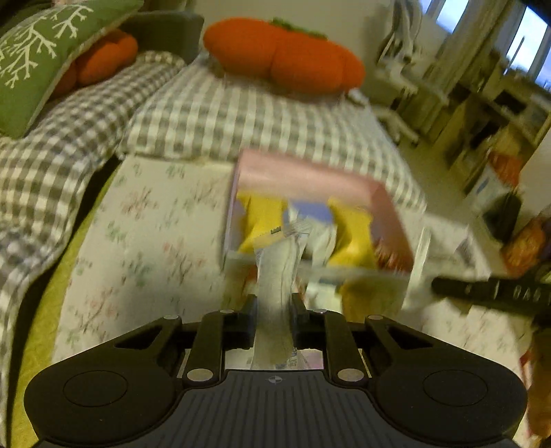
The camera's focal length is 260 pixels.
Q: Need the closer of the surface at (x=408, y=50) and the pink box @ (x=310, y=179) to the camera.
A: pink box @ (x=310, y=179)
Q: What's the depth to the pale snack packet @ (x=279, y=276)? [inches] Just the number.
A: 5.5
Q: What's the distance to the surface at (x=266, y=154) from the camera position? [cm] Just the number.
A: 38.7
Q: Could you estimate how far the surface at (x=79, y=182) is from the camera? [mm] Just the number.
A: 242
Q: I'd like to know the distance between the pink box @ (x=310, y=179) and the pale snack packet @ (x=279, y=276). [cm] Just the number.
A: 31.6
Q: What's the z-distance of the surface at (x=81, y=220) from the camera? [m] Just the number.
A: 0.261
